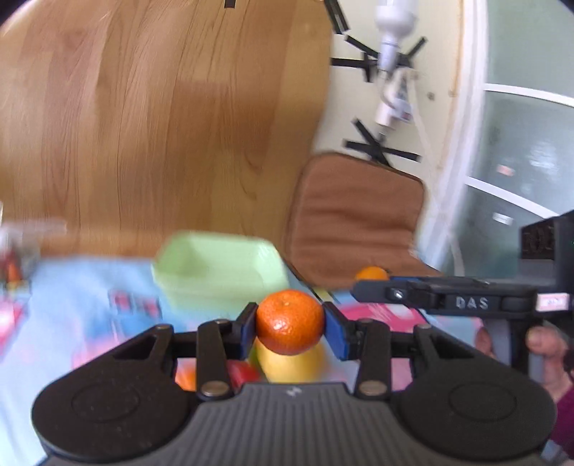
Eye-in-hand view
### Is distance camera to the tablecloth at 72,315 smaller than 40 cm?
yes

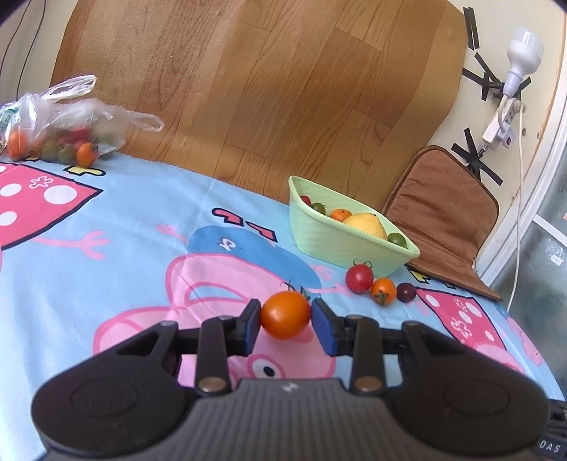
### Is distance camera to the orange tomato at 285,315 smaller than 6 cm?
no

